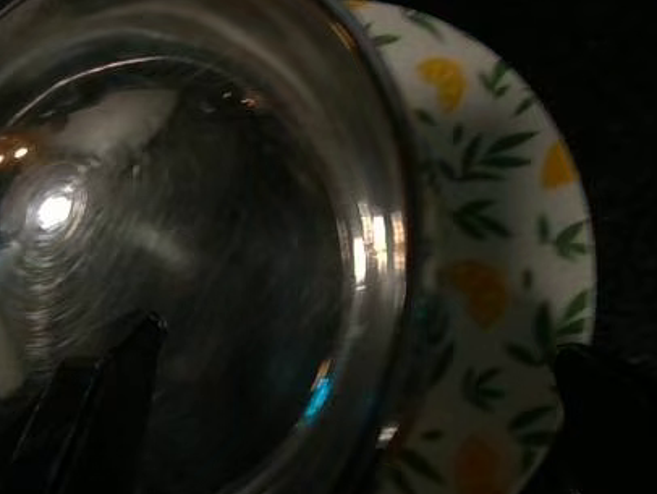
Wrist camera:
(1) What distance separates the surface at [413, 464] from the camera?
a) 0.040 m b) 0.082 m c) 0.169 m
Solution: c
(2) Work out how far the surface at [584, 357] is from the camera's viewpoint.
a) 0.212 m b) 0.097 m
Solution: b
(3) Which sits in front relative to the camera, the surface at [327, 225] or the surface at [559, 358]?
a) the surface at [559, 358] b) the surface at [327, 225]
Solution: a
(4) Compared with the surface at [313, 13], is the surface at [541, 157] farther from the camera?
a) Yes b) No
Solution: a
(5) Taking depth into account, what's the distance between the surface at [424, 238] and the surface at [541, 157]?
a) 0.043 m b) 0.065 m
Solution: b
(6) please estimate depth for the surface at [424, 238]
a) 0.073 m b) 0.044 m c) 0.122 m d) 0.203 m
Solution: c
